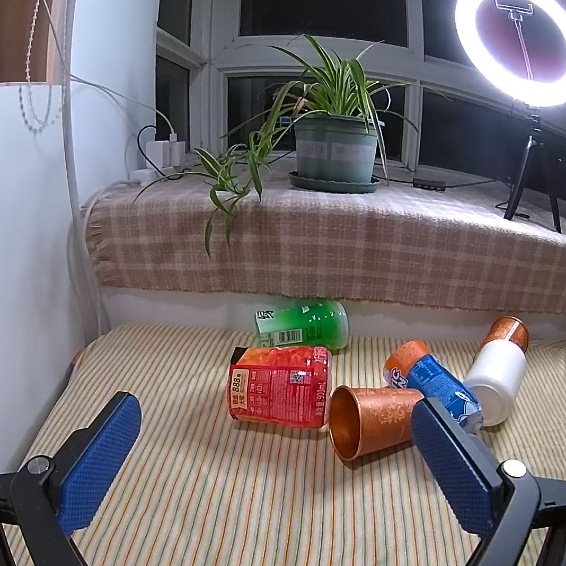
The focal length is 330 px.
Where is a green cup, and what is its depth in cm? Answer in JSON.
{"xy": [306, 325], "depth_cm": 42.8}
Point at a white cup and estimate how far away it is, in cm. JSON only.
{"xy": [497, 378], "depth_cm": 29.5}
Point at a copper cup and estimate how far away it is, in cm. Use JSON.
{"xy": [372, 418], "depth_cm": 27.4}
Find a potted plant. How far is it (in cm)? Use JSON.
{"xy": [335, 145], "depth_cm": 44.9}
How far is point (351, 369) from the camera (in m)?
0.430
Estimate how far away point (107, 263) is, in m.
0.470
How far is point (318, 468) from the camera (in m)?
0.292
